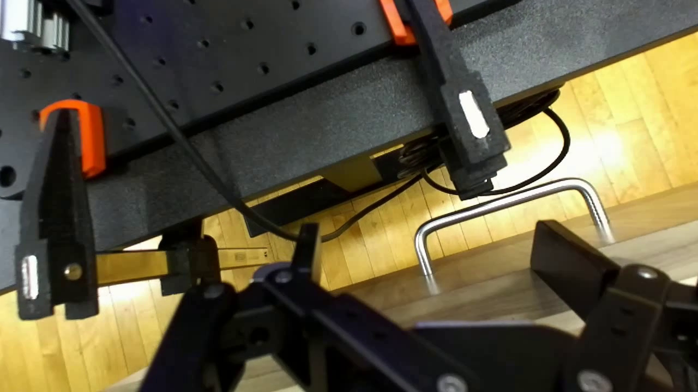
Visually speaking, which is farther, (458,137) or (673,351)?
(458,137)

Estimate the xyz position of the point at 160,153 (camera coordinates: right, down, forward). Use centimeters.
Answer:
(-10.5, -2.0, 21.6)

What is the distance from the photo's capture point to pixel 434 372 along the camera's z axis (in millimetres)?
71

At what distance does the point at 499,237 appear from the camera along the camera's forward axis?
0.92 metres

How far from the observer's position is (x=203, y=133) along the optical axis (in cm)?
21.2

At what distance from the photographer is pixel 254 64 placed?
19.9 centimetres

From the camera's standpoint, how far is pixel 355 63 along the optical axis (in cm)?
19.9

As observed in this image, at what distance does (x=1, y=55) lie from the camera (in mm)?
222

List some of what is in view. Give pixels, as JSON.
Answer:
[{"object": "curved silver-metal handle", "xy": [501, 203]}]

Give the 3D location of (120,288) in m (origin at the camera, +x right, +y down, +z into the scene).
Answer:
(-0.629, 0.264, 1.078)

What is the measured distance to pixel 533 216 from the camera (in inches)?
36.03

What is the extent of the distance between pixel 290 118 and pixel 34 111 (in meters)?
0.14

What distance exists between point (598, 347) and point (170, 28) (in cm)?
22.6

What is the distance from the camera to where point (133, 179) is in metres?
0.22

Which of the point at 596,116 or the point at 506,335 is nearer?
the point at 506,335

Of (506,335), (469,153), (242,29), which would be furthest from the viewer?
(242,29)

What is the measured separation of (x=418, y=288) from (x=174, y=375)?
129 millimetres

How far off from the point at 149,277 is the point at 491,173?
0.20 m
